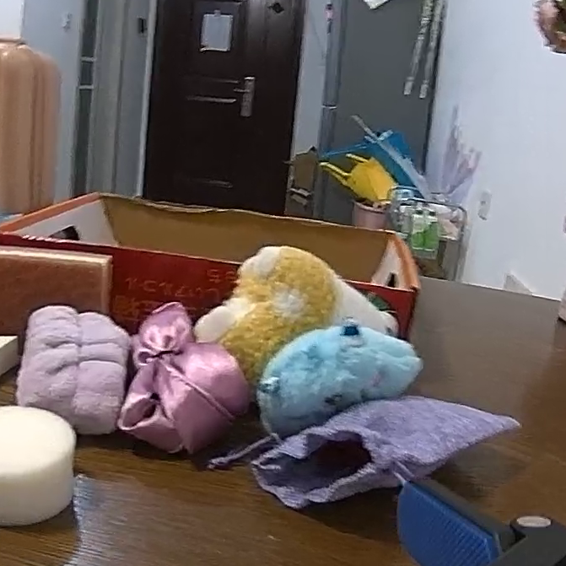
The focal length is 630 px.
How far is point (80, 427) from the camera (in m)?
0.330
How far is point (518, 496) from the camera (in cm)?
31.0
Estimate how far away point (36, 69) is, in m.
0.670
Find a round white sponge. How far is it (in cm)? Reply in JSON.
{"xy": [18, 450], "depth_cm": 26.7}
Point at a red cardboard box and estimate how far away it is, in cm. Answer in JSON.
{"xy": [159, 267], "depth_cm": 45.5}
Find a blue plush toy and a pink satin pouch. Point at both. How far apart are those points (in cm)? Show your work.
Blue plush toy: pixel (328, 370), depth ≈ 30.7 cm
Pink satin pouch: pixel (187, 393), depth ≈ 32.1 cm
Gap across the image ≈ 7.1 cm
Depth gap = 32.1 − 30.7 = 1.4 cm
Straight-line distance = √(gap across the image² + depth gap²) = √(7.1² + 1.4²) = 7.2 cm
